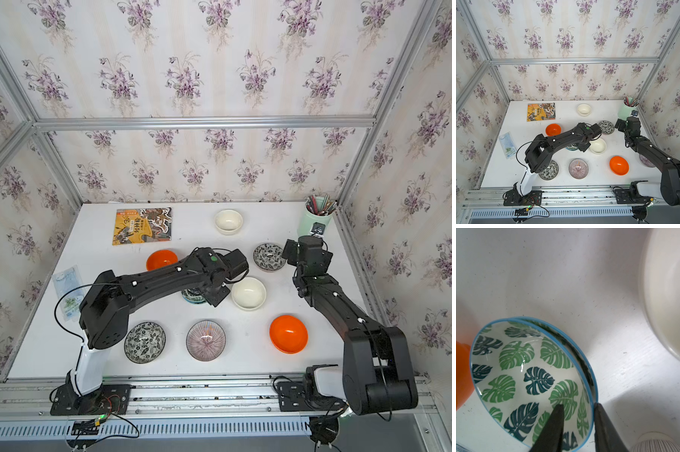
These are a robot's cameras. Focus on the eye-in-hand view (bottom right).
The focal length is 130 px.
Depth to the bench at (537, 276), please. -> 14 cm
Say the depth of the green leaf bowls at (526, 375). -> 16 cm
From the camera's point of view, is pixel (553, 301) more than 9 cm away? Answer yes or no. -> yes
Please give distance of the green leaf bowls at (526, 375) from the bench at (537, 276). -> 11 cm
I want to know how far pixel (503, 309) is from pixel (604, 348). -> 14 cm
Can you tell if pixel (458, 391) is closer to the camera than pixel (604, 348)? Answer yes or no. -> no
